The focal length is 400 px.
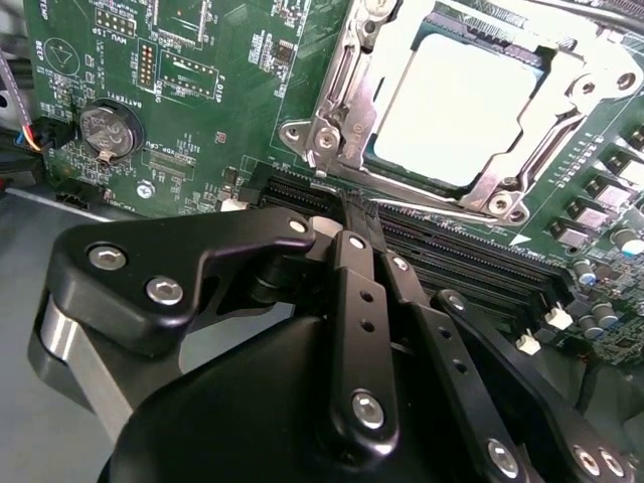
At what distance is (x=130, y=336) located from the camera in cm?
6.9

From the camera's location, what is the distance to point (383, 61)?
0.400 ft

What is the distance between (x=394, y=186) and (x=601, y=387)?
153mm

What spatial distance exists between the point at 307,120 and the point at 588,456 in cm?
12.2

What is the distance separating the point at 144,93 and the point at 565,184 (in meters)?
0.159

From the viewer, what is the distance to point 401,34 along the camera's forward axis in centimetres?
11.7

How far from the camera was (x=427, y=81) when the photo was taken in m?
0.123

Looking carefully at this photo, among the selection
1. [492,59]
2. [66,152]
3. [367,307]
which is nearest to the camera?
[367,307]

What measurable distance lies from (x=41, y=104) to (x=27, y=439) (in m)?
0.117

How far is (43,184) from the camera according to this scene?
0.172 meters

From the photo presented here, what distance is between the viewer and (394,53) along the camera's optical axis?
0.120 metres

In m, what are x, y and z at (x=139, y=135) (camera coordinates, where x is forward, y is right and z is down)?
(0.152, -0.069, -0.039)

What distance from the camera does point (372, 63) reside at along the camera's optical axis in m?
0.123

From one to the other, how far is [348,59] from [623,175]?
10.3 centimetres

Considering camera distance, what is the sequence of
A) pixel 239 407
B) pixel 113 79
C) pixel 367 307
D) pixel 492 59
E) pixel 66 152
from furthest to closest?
1. pixel 66 152
2. pixel 113 79
3. pixel 492 59
4. pixel 367 307
5. pixel 239 407

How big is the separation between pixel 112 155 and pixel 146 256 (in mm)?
95

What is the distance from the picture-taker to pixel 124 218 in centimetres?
17.7

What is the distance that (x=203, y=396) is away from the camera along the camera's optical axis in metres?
0.063

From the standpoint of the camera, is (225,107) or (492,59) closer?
(492,59)

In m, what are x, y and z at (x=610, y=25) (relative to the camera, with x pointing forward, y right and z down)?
(0.114, 0.084, -0.062)

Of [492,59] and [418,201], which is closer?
[492,59]

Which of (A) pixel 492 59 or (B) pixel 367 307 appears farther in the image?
(A) pixel 492 59

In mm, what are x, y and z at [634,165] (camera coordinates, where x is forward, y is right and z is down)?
(133, 106, -25)
